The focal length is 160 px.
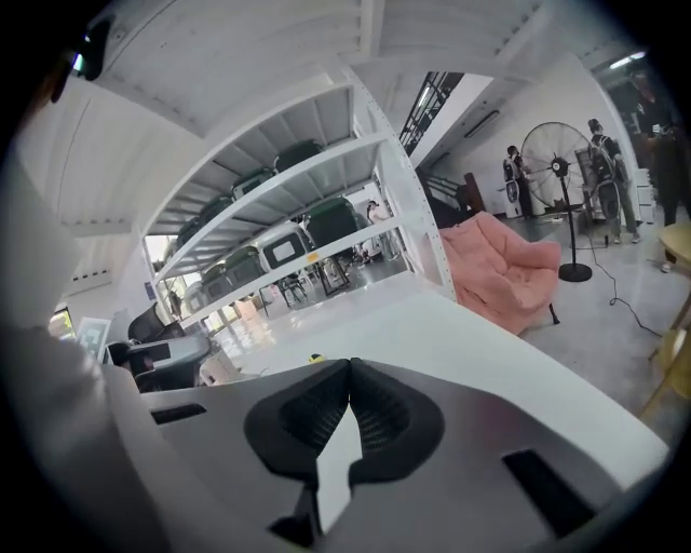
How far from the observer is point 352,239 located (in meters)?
0.764

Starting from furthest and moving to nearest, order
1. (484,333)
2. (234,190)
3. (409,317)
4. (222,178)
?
(222,178) > (234,190) > (409,317) > (484,333)

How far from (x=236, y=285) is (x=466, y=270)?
152.1 cm

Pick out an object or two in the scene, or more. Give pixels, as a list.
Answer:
- knife (314, 359)

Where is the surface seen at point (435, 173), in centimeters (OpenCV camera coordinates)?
(306.6, -375.6, 472.1)

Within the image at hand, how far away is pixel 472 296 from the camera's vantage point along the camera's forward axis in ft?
2.869

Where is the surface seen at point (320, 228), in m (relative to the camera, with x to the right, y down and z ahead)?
(-0.158, -0.295, 0.894)

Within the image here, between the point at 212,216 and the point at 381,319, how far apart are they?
122.0cm

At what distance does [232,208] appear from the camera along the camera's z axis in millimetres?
738

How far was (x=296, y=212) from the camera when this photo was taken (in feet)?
4.324

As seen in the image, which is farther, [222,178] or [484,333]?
[222,178]

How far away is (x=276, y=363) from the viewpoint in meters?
0.444

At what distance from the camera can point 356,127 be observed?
1.084 metres

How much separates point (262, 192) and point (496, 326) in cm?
101.3

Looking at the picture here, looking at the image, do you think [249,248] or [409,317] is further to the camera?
[249,248]

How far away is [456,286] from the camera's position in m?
0.970

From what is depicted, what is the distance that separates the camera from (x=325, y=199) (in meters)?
1.295

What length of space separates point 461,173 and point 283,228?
5.439 m
